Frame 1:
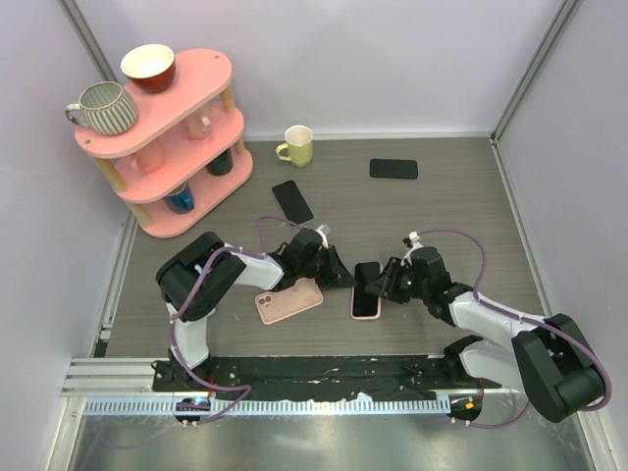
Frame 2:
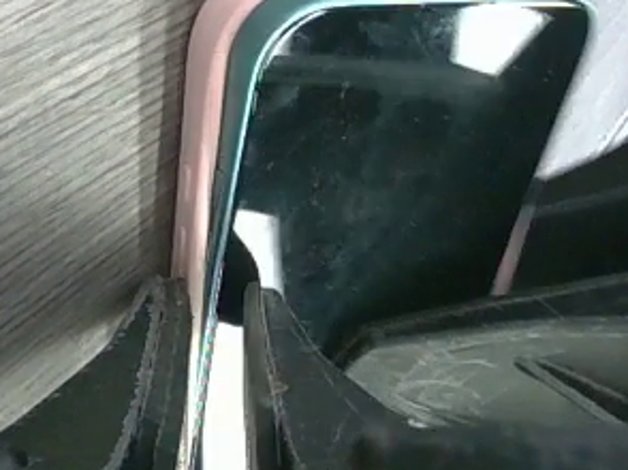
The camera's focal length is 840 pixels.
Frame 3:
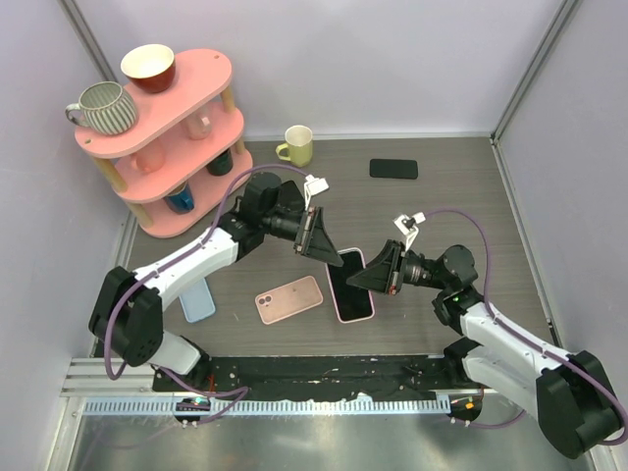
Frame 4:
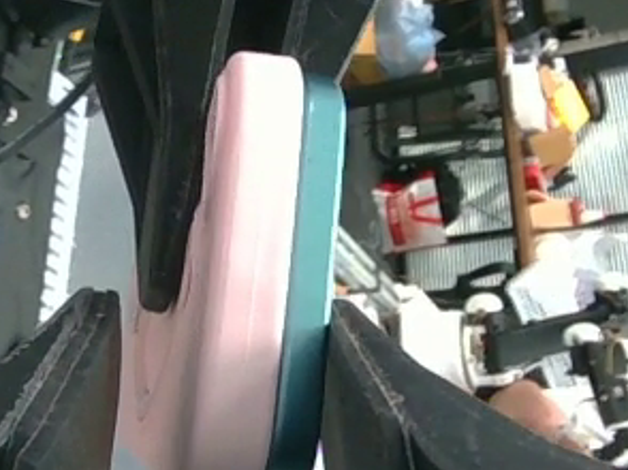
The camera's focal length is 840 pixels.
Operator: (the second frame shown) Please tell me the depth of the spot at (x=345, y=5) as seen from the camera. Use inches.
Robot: 5.0 in
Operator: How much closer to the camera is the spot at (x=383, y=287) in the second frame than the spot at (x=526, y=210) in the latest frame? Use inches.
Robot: 103.0 in
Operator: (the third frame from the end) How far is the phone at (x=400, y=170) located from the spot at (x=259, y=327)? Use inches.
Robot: 2.0 in
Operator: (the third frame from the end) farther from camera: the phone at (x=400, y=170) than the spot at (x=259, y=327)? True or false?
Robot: true
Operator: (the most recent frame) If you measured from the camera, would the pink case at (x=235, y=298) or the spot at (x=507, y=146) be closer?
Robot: the pink case at (x=235, y=298)
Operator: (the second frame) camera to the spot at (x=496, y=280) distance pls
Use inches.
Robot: 7.7 in
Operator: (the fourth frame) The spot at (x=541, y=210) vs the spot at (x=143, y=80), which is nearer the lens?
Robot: the spot at (x=143, y=80)
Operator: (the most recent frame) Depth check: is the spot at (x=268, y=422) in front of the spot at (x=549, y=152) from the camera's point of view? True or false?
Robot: true
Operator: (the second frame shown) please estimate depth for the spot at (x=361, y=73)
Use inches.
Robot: 5.4 in
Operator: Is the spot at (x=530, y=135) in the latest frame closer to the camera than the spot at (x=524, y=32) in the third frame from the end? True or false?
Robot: false
